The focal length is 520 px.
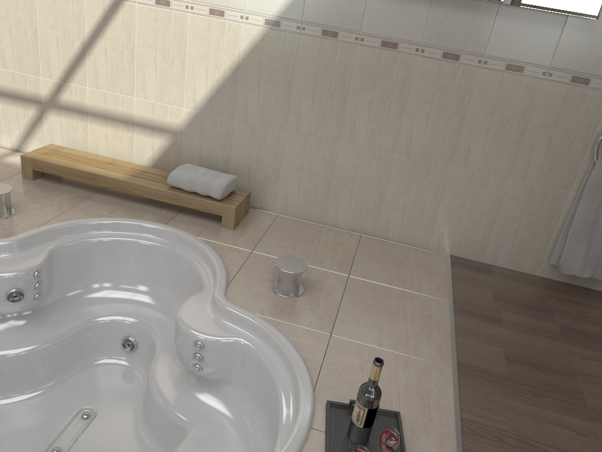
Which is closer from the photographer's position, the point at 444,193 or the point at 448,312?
the point at 448,312

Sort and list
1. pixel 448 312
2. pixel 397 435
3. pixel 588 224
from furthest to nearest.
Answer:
pixel 588 224 → pixel 448 312 → pixel 397 435

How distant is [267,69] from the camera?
2.76m

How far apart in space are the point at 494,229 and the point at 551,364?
2.81ft

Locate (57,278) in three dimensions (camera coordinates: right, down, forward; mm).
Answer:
(-1198, 259, 2562)

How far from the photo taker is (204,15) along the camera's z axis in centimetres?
272

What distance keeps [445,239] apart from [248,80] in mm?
1394

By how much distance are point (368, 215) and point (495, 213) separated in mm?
679

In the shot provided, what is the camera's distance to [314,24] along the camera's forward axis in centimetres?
262

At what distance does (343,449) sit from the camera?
1595mm

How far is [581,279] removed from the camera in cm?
282

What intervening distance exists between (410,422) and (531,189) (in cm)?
152

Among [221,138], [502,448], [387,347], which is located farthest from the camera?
[221,138]

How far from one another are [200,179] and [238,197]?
8.9 inches

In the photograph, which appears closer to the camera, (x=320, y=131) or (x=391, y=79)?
(x=391, y=79)

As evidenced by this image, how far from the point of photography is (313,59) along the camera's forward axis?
2.69 metres

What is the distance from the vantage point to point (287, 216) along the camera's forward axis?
121 inches

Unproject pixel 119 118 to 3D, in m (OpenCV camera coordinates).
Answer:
(-1.07, -0.64, 3.07)

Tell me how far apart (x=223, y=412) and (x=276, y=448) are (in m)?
0.49

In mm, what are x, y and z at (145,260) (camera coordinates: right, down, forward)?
(-807, 178, 2705)

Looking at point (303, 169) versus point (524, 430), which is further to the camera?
point (303, 169)

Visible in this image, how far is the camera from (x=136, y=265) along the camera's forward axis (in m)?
2.72

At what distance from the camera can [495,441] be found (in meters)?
1.73
